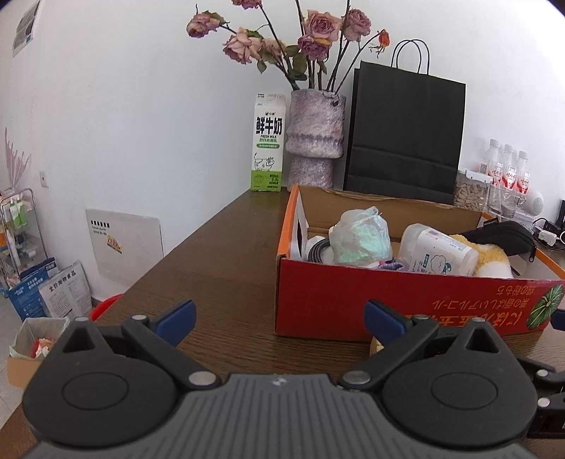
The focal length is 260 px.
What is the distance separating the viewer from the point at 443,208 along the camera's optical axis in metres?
0.359

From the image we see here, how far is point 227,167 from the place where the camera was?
72.0cm

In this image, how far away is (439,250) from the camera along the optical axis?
227 mm

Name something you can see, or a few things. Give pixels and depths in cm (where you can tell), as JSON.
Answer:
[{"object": "red cardboard box", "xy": [353, 303], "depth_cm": 17.4}, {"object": "milk carton", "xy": [268, 141], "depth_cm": 57.2}, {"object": "trash box", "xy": [34, 336]}, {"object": "yellow block", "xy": [376, 346]}, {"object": "black paper bag", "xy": [405, 134], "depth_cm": 49.4}]

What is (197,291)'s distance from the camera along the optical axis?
0.813 ft

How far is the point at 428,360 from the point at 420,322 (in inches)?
1.13

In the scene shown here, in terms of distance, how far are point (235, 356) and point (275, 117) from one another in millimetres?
517

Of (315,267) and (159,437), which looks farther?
(315,267)

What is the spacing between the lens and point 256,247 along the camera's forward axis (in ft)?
1.139

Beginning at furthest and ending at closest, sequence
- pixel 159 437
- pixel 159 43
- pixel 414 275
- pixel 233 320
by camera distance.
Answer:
pixel 159 43, pixel 233 320, pixel 414 275, pixel 159 437

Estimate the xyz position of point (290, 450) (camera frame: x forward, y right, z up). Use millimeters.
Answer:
(37, 2, -39)

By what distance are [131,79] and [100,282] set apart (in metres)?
0.920

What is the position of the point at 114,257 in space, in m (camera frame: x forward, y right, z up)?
(0.951, -0.699, -0.089)

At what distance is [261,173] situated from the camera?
0.602 metres

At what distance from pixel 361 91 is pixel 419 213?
300 mm

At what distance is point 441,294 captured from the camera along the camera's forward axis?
164 millimetres

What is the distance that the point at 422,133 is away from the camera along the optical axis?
0.482 m

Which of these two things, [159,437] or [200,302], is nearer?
[159,437]
